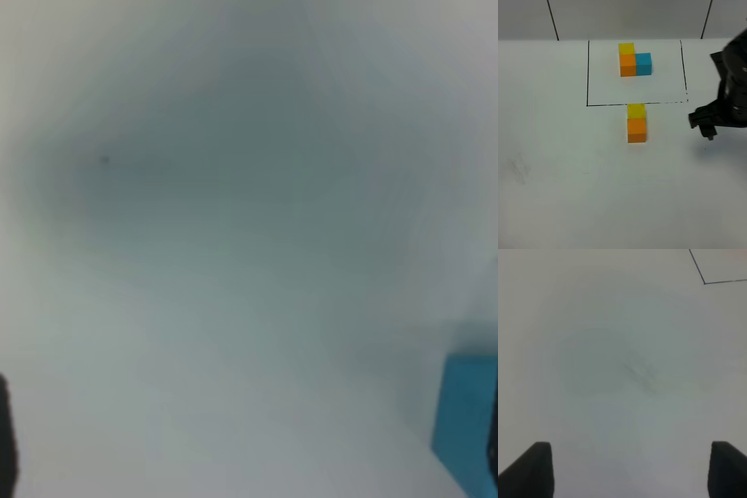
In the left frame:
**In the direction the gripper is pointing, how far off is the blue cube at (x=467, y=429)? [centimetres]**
approximately 10.3cm

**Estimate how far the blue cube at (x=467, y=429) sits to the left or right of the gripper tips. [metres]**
0.105m right

